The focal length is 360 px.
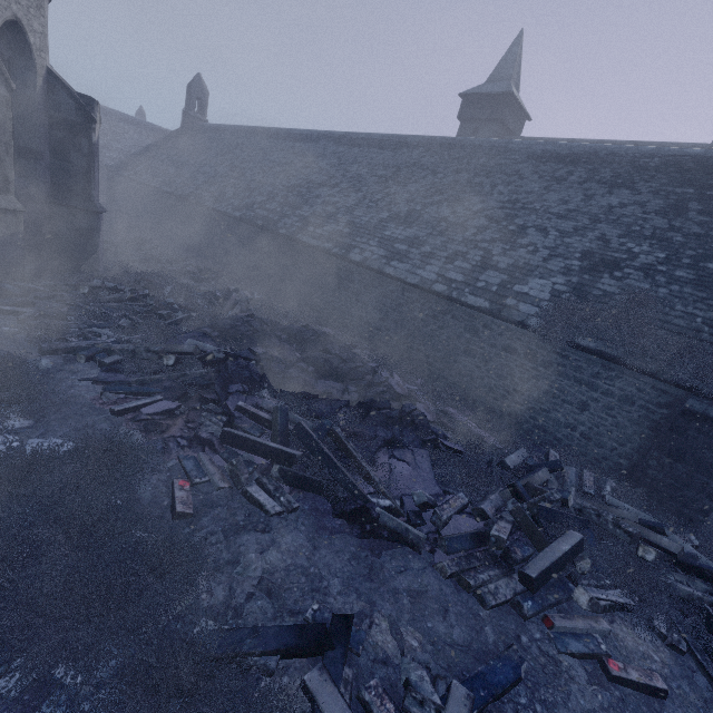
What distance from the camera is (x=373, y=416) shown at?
7527 mm

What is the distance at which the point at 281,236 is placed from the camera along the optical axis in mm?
16000

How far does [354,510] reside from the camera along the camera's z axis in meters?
5.33

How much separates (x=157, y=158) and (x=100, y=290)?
26.5m

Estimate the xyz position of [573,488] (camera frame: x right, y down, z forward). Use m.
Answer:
(4.24, 2.58, 6.97)

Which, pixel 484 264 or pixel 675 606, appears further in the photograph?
pixel 484 264

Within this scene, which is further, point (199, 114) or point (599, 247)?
point (199, 114)

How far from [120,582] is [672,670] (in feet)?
21.3

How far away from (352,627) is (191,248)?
23.7m

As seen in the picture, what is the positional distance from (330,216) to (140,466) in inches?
522

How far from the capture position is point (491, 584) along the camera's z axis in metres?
4.73

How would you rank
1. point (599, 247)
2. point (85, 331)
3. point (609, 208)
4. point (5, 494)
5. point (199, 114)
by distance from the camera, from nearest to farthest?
1. point (5, 494)
2. point (85, 331)
3. point (599, 247)
4. point (609, 208)
5. point (199, 114)

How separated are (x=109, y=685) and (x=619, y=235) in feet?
44.3

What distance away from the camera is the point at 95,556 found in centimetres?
350

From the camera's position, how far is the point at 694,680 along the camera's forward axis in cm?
438

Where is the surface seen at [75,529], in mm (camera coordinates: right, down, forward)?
(-2888, 1779, 3660)

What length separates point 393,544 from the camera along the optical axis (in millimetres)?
5164

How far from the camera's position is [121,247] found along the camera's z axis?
16.8 metres

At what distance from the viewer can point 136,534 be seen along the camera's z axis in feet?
13.7

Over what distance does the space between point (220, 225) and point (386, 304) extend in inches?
502

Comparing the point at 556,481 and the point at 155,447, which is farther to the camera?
the point at 556,481

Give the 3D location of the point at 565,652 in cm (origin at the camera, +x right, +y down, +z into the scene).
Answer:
(247, 350, 421)

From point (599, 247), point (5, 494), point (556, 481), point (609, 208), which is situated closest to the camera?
point (5, 494)
